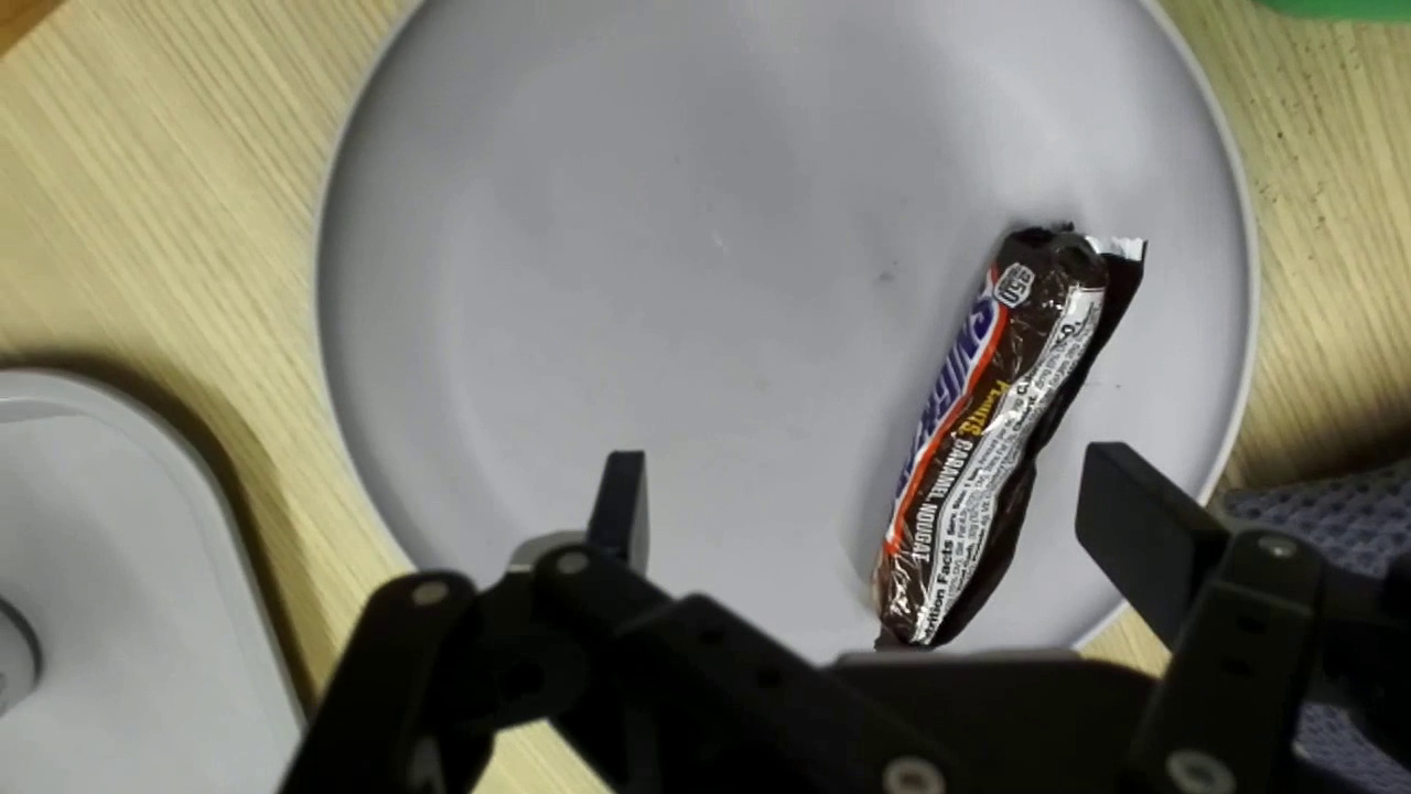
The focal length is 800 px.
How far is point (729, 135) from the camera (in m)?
0.223
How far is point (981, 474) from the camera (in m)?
0.225
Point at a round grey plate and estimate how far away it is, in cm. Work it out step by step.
Position in the image: (660, 277)
Opposite edges: (320, 330), (1255, 330)
Size in the image = 1255 − 320 = 935 px
Physical size ≈ 26.6 cm
Depth = focal length × physical size ÷ size in the image = 800 × 26.6 ÷ 935 = 22.8 cm
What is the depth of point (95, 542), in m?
0.288
